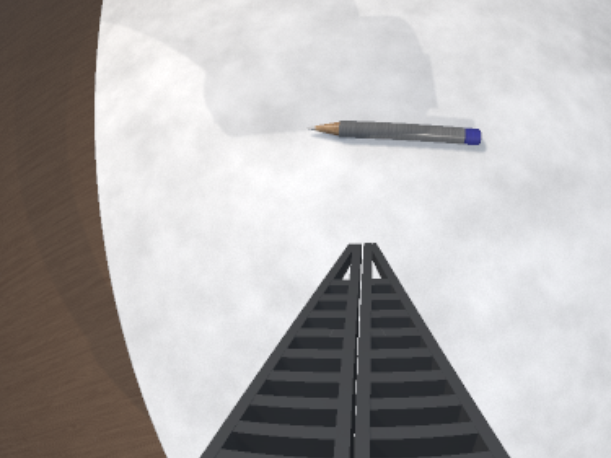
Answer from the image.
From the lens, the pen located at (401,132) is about 21.7 cm away.
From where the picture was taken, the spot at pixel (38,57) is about 154.0 cm away.
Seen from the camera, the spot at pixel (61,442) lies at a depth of 99.3 cm.
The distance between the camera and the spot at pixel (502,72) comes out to 23.1 cm.
